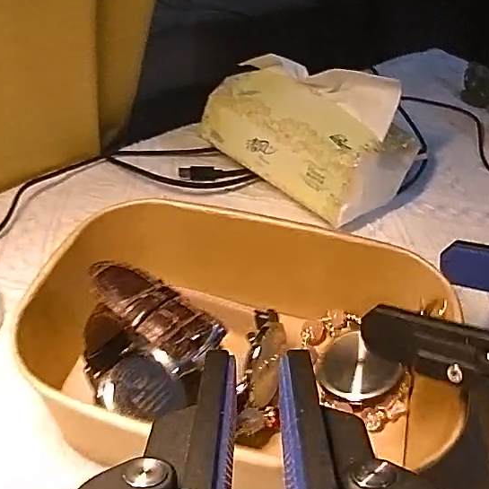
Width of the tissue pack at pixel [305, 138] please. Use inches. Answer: Around 3.4 in, I'd say.
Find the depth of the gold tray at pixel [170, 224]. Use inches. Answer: Estimated at 10.0 in.
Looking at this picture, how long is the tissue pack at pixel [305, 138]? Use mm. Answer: My estimate is 126 mm.
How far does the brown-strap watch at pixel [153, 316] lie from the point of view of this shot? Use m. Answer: 0.165 m.
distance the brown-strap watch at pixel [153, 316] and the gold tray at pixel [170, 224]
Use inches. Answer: Roughly 3.7 in in a straight line.
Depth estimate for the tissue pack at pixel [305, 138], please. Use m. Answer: That's 0.315 m.
